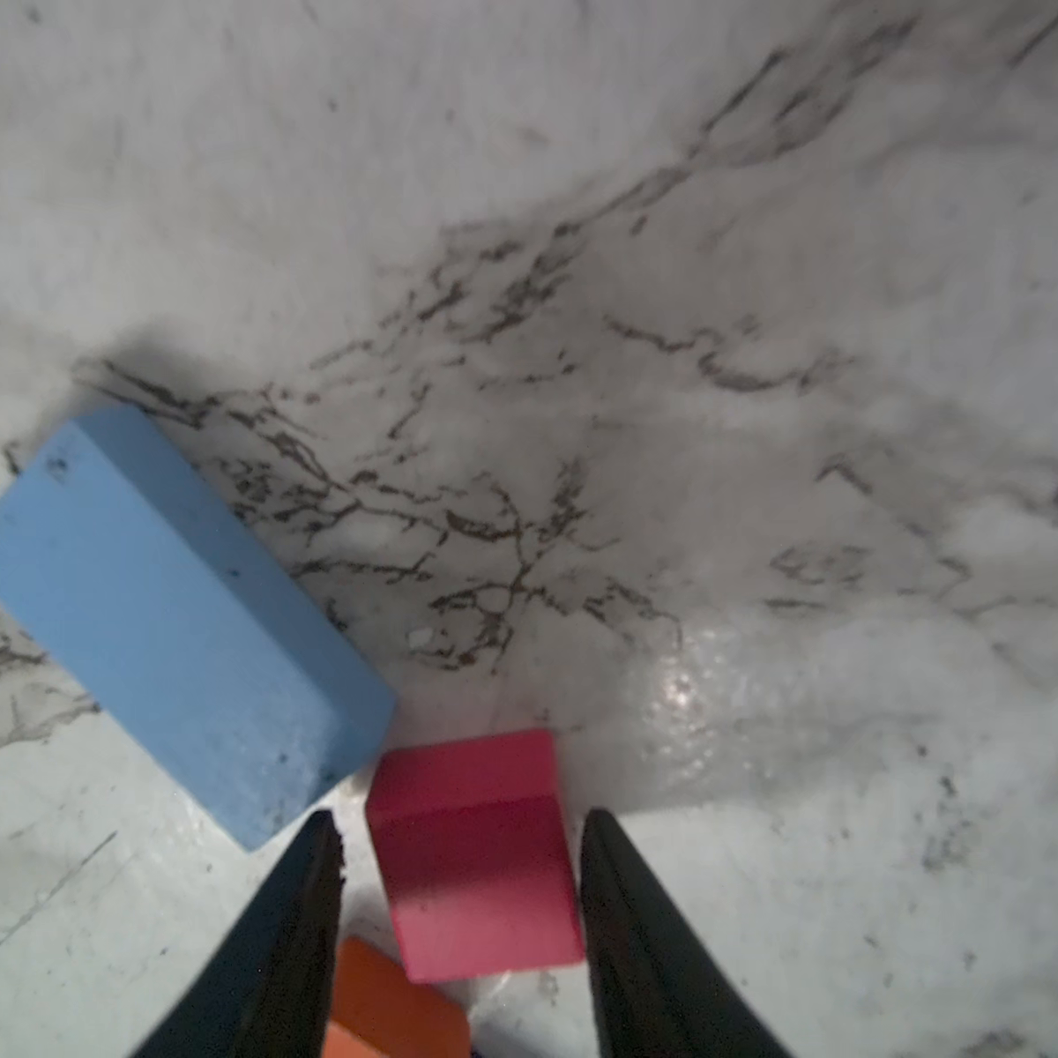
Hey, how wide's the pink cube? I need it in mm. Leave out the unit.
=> 28
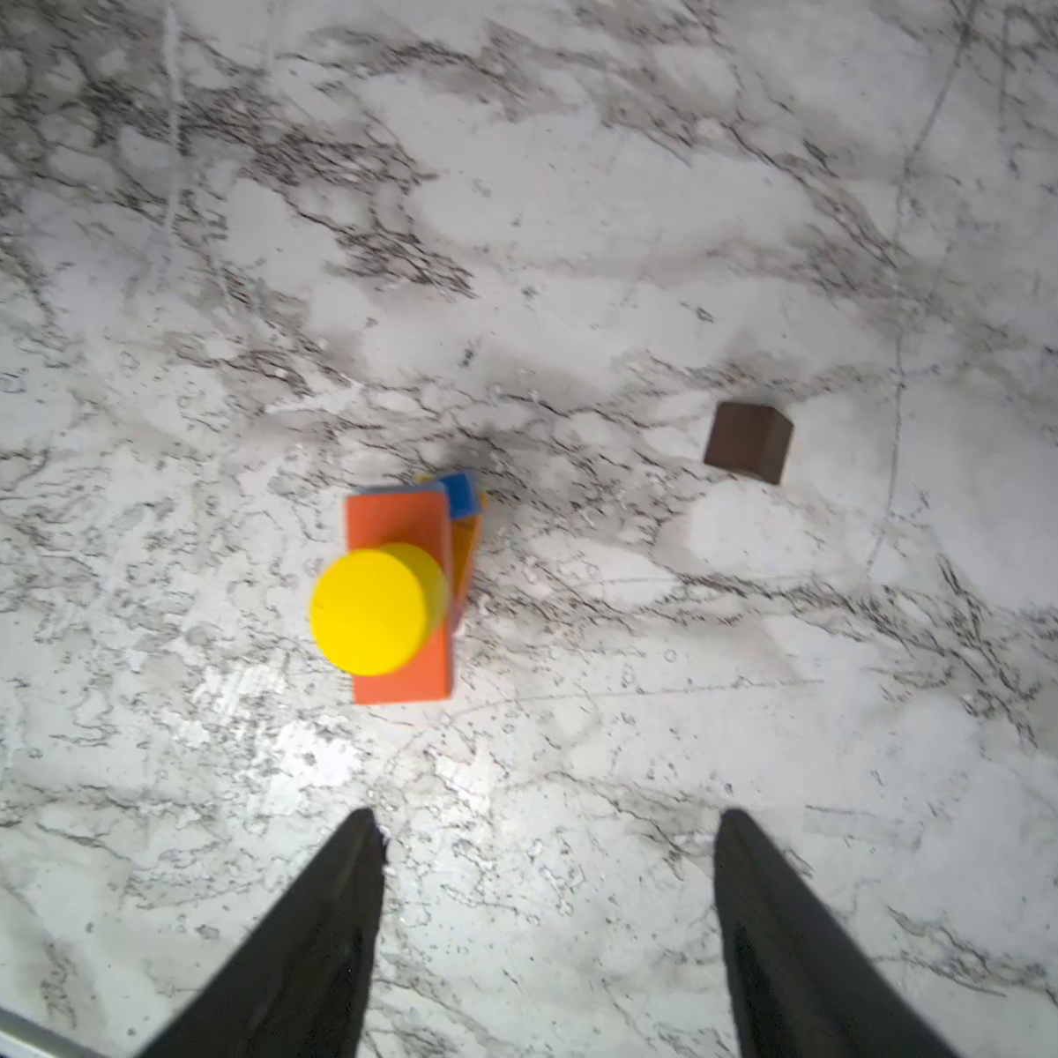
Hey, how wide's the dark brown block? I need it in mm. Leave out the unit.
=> 37
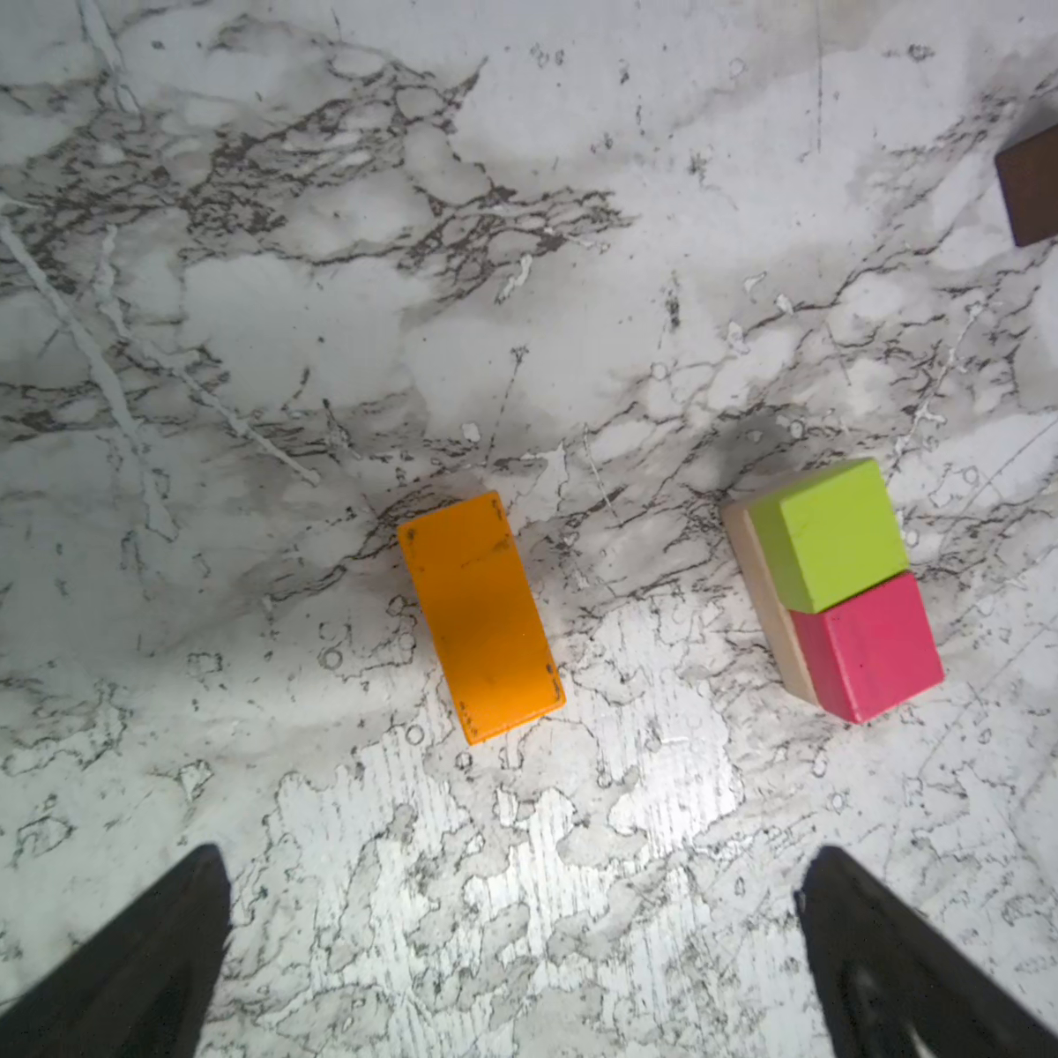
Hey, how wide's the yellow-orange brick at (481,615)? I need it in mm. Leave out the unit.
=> 28
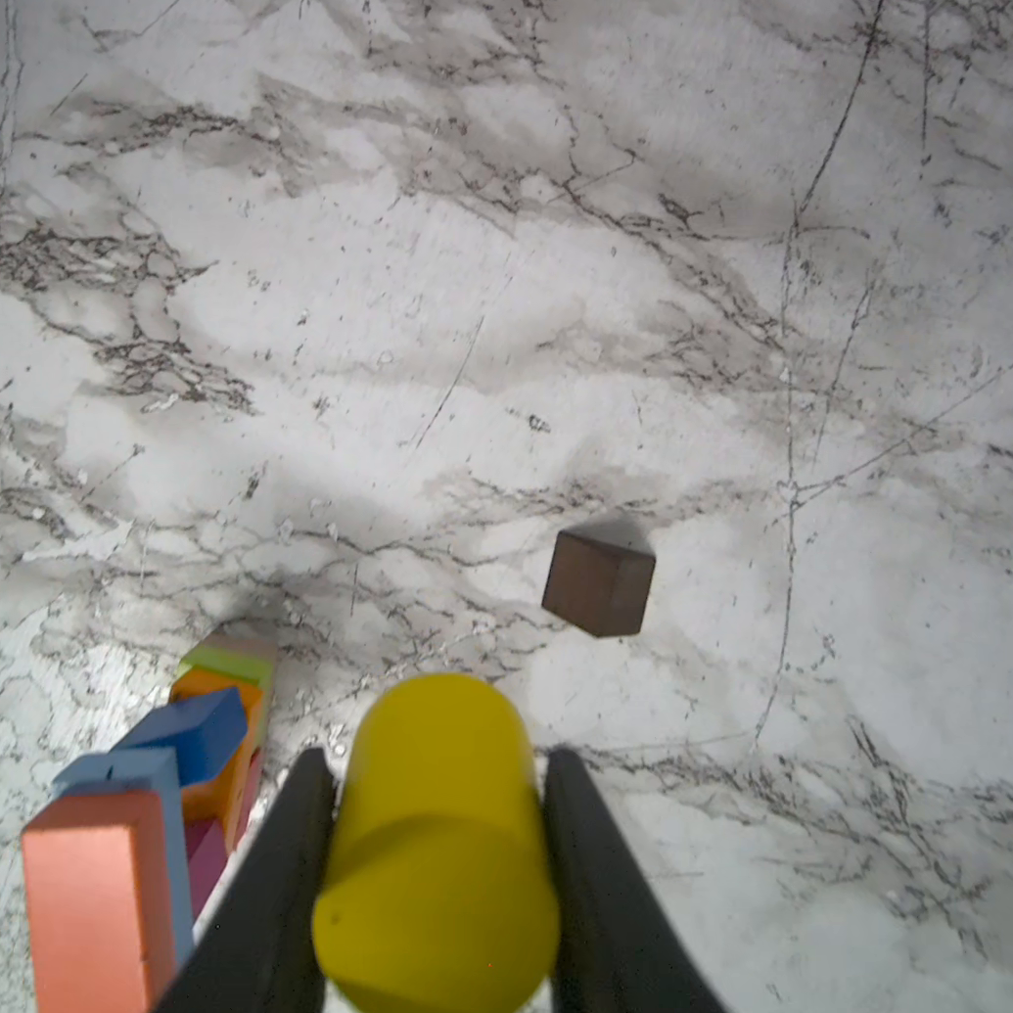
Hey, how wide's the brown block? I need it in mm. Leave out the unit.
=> 37
